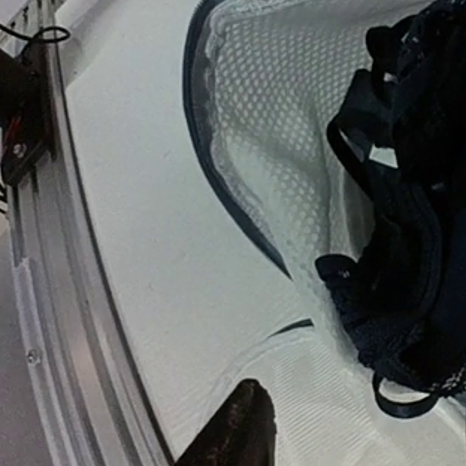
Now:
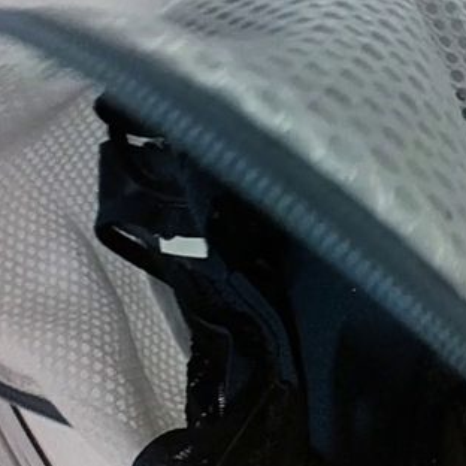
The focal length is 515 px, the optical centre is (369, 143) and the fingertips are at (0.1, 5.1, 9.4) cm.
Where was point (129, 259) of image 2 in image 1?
[340, 158]
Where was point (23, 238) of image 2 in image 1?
[278, 100]
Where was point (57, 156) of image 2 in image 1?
[328, 60]
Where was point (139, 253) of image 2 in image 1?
[350, 157]
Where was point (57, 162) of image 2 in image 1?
[326, 65]
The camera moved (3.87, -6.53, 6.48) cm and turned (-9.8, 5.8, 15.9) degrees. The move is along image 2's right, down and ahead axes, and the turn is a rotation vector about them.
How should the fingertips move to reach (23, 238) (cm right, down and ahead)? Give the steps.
Match in image 1: (278, 100)
Lens distortion: too large to triangulate
Depth by eye: about 12.8 cm
Right of the camera: about -10.3 cm
Down from the camera: about 2.8 cm
From the fingertips = (right, down, depth) - fingertips = (-10.3, 2.8, 12.8) - (0.1, 5.1, 9.4) = (-10.4, -2.3, 3.4) cm
Would closing now pinch that exact spot? no
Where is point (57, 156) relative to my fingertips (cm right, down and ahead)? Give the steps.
Match in image 1: (328, 60)
Lens distortion: too large to triangulate
Depth by eye: about 13.5 cm
Right of the camera: about -9.4 cm
Down from the camera: about 0.4 cm
From the fingertips = (right, down, depth) - fingertips = (-9.4, 0.4, 13.5) - (0.1, 5.1, 9.4) = (-9.5, -4.7, 4.1) cm
Would closing now pinch that exact spot? no
